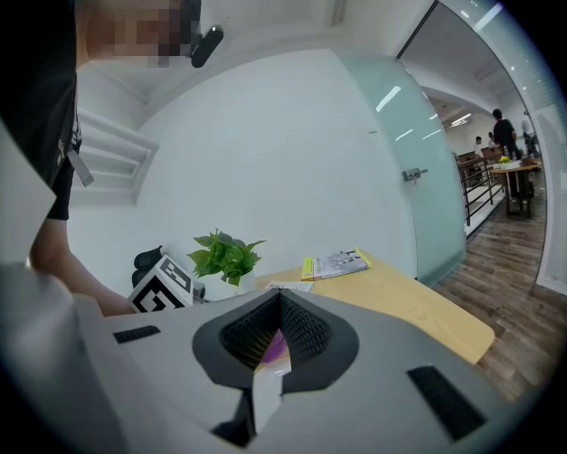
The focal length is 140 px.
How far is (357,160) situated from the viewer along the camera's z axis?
0.871 m

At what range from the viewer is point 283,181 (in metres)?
0.922

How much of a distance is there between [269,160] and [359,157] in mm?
665

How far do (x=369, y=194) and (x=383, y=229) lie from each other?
289 millimetres

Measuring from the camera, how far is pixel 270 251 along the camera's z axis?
98.0 centimetres

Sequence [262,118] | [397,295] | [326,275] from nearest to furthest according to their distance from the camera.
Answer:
[397,295] < [326,275] < [262,118]

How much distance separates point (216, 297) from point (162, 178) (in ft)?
3.860

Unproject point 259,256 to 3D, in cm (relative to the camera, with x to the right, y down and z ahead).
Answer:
(-17.3, 21.6, 98.6)

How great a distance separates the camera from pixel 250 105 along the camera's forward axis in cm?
86.1

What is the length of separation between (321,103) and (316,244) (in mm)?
1102

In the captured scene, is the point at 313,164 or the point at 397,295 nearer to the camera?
the point at 397,295

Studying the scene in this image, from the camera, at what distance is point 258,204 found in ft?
3.115

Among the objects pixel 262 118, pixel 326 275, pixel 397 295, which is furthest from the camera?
pixel 262 118

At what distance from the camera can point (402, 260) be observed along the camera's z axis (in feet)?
3.036

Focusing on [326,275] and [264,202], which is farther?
[264,202]

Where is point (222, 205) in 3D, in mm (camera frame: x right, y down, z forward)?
(-452, -158, 965)

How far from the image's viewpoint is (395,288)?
29.6cm

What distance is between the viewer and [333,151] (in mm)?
877

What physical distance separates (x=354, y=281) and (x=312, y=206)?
61.8cm

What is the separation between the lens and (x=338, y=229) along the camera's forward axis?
934 mm

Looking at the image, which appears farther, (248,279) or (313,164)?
(313,164)

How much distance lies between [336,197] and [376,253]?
0.542 meters

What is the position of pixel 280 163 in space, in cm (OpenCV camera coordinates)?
(-1.9, -44.9, 90.8)
